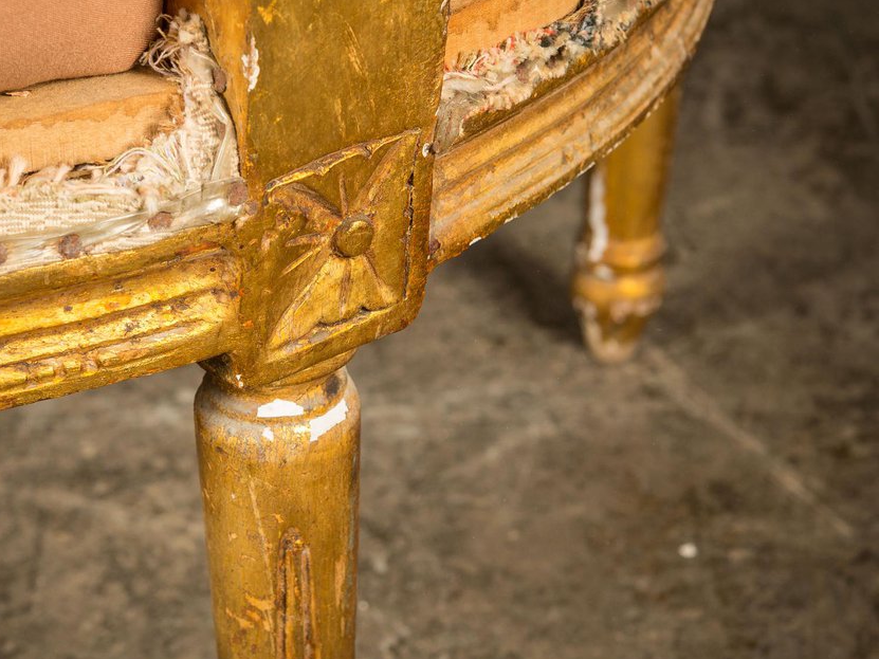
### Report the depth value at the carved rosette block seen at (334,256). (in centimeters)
68.2

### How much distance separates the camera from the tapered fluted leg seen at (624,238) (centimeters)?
124.8

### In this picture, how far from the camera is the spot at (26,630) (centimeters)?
107.8

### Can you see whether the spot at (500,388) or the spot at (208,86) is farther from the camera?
spot at (500,388)

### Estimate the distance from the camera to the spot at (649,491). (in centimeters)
118.6

